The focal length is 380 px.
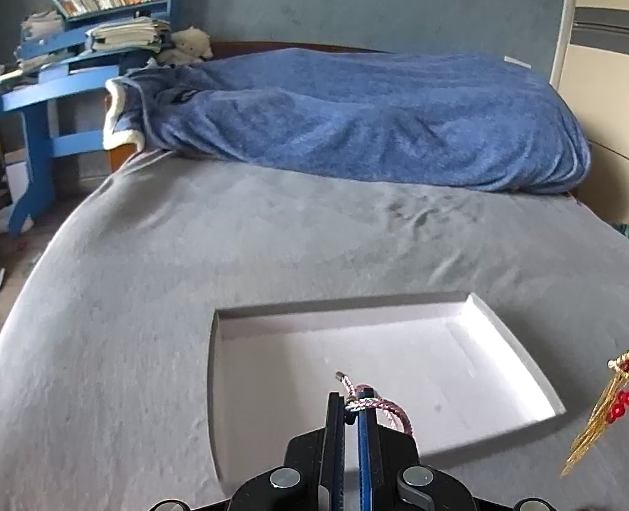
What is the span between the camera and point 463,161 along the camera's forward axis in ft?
3.10

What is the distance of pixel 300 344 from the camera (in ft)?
1.23

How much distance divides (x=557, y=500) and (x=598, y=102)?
6.248 ft

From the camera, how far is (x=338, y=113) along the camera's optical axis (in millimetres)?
949

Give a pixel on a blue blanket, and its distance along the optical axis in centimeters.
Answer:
(353, 121), 93.9 centimeters

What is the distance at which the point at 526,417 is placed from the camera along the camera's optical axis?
289 millimetres

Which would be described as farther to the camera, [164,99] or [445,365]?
[164,99]

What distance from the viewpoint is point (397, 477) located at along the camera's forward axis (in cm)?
7.0

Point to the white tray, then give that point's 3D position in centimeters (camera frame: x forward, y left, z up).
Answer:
(231, 397), at (30.7, 7.5, -12.1)

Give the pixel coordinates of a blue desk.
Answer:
[47, 109]

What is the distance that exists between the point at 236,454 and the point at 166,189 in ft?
1.98

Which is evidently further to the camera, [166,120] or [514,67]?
[514,67]

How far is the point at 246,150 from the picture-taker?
93.7cm

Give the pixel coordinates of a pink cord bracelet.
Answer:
[384,412]

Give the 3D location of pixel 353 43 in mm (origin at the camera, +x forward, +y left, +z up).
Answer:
(1539, -149, 986)

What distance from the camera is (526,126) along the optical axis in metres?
0.91

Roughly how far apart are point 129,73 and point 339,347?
1013 mm

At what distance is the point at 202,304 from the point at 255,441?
7.81 inches

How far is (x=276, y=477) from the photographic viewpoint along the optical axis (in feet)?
0.23

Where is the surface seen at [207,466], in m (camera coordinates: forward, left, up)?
(0.247, 0.086, -0.157)

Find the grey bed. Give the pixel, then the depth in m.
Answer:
(109,365), 0.322 m

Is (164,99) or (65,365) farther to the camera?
(164,99)
